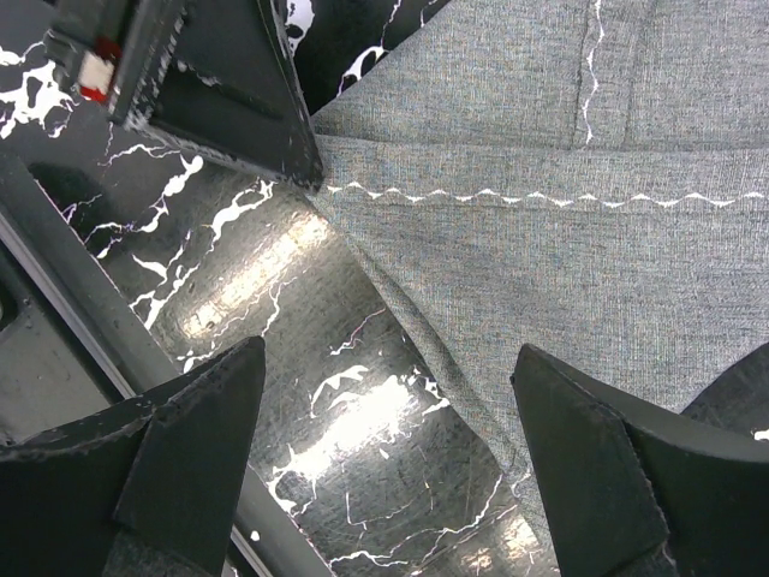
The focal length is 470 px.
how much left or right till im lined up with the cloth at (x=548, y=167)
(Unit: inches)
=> Right by 3.0 in.
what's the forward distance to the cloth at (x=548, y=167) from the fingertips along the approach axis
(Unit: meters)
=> Roughly 0.101 m.
